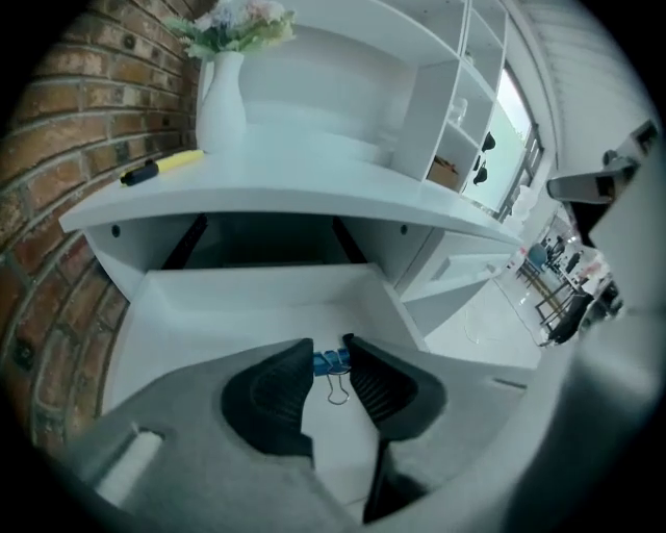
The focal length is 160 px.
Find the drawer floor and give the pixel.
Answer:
column 260, row 303
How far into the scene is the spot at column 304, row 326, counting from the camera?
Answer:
22.6 cm
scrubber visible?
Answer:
no
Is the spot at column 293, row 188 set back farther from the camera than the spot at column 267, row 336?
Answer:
no
